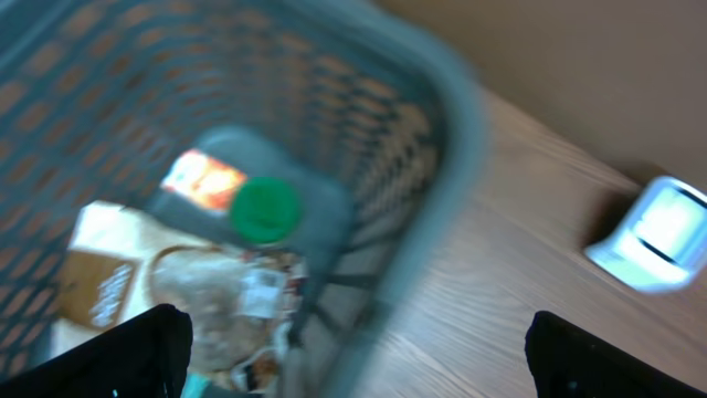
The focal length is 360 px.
[request] Would you say the white barcode label is left or right of the gripper?
[reply] left
[request] How far should the end effector advance along its axis to be level with the white barcode label in millimeters? Just the number.
[reply] 233
